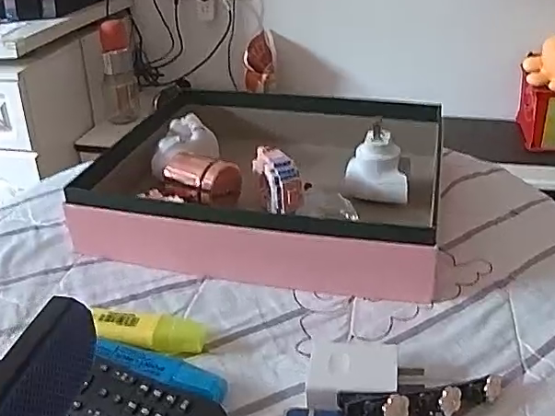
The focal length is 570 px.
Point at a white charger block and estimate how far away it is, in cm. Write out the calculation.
Pixel: (336, 366)
Edge pixels: (308, 375), (398, 377)
Apparent size = √((398 − 308)² + (377 − 375)²) = 90 px
Actual size ≈ 4.8 cm
Depth = focal length × actual size ÷ apparent size = 570 × 4.8 ÷ 90 = 30.4 cm
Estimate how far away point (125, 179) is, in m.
0.484
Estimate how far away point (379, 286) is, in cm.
37.5
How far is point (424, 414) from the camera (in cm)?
26.8
